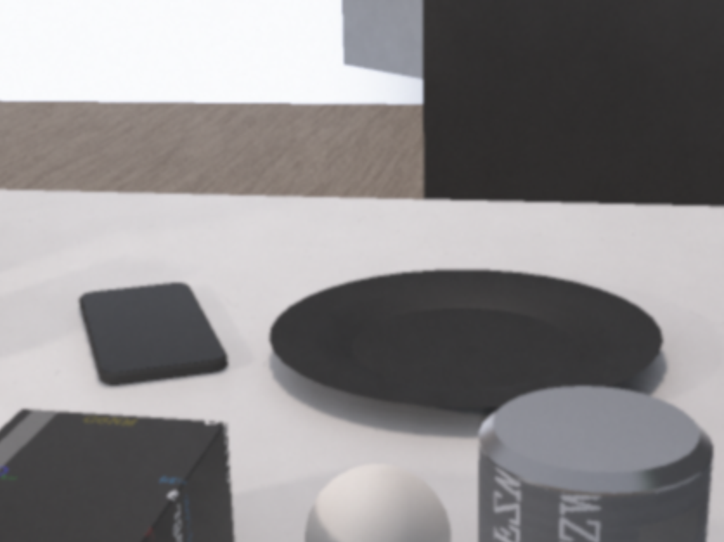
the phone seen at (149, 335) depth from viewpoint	30.1 inches
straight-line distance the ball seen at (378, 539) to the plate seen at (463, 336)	12.3 inches
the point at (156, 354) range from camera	28.9 inches
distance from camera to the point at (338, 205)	42.4 inches
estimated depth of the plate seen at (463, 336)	30.0 inches
